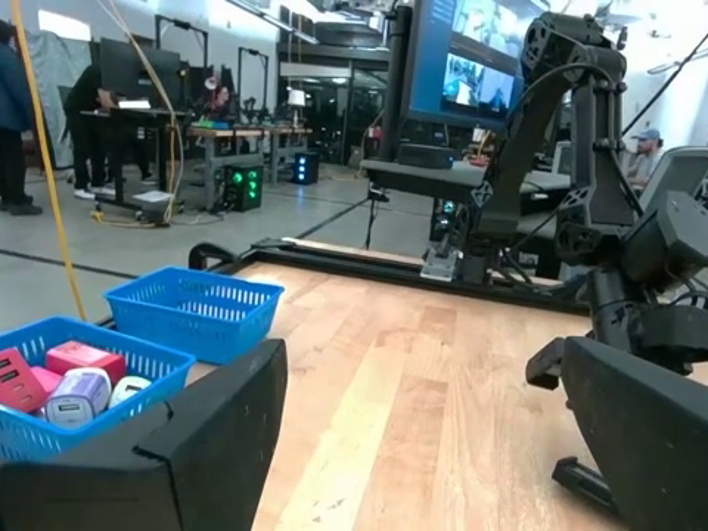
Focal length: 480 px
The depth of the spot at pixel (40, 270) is two hundred ninety centimetres.
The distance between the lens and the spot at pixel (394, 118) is one hundred nineteen centimetres.
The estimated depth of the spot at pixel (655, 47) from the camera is three hundred sixty-three centimetres.
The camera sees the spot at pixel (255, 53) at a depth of four hundred sixty-six centimetres.
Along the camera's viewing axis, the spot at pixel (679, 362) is thirty-six centimetres out.
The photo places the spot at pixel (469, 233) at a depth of seventy-four centimetres.
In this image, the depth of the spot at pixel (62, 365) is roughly thirty-eight centimetres.
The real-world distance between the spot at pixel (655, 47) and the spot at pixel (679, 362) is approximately four hundred twenty-nine centimetres.
